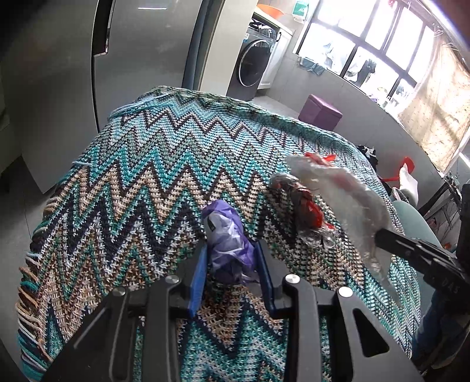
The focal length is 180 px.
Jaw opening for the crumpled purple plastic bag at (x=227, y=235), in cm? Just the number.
2.8
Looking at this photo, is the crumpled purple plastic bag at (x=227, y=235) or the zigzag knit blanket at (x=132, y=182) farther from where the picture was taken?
zigzag knit blanket
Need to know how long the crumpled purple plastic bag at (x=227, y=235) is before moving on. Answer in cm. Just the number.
6.1
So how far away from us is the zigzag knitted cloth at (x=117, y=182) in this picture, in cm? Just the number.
15.8
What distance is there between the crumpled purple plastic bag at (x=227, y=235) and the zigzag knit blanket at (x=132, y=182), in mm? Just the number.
117
